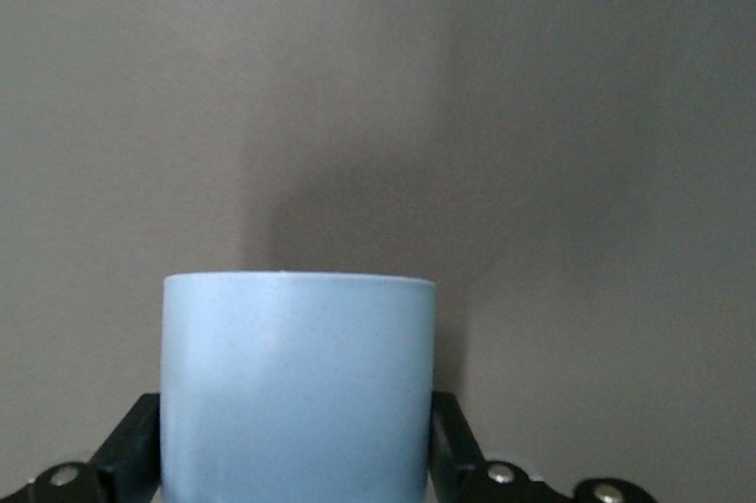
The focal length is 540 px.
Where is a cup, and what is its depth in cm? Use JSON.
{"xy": [298, 374], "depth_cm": 11.8}
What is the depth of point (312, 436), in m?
0.12
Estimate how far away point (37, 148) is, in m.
0.21
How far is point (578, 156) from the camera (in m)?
0.21
